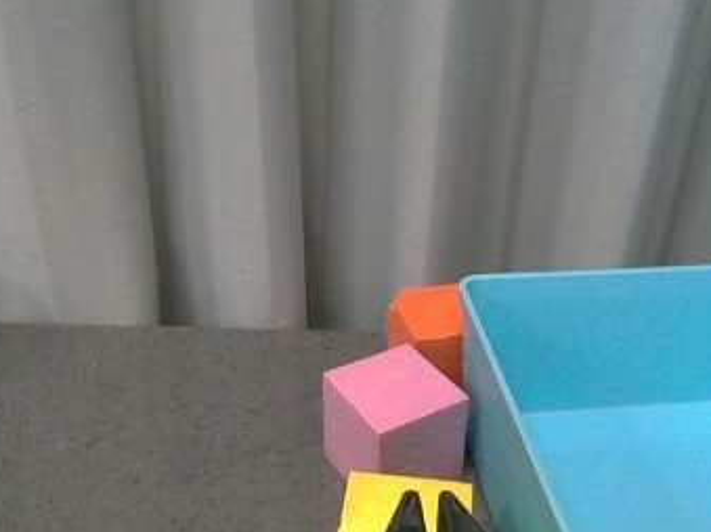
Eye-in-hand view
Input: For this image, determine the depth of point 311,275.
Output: 650 mm, roughly.
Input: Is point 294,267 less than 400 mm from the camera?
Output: No.
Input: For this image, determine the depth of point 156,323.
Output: Its depth is about 641 mm.
